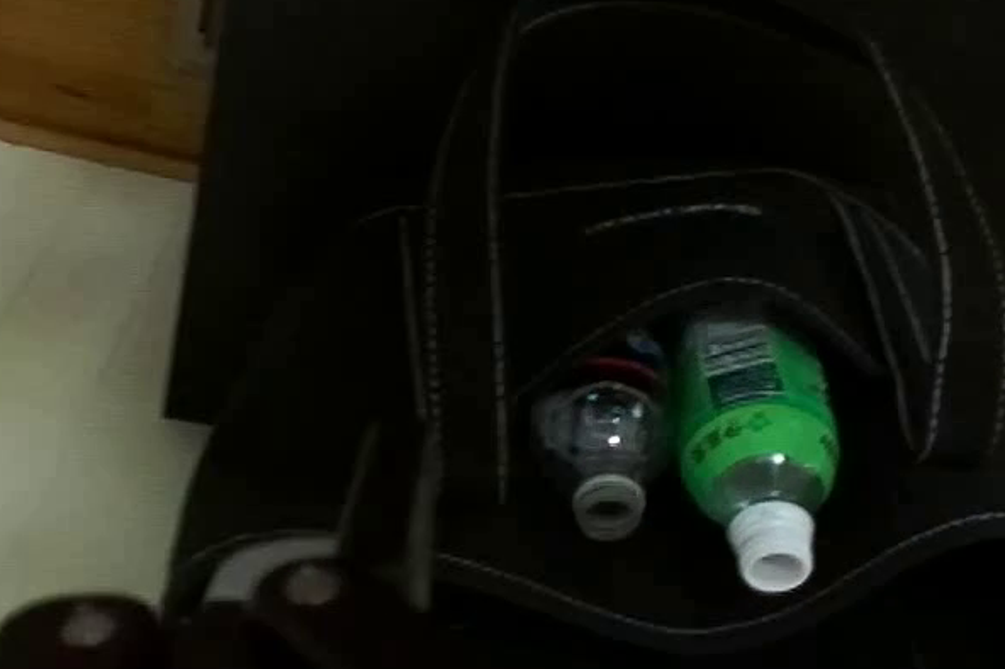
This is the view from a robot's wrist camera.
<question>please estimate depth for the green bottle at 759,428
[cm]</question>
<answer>48.6 cm</answer>
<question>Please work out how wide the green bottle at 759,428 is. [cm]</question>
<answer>6.4 cm</answer>
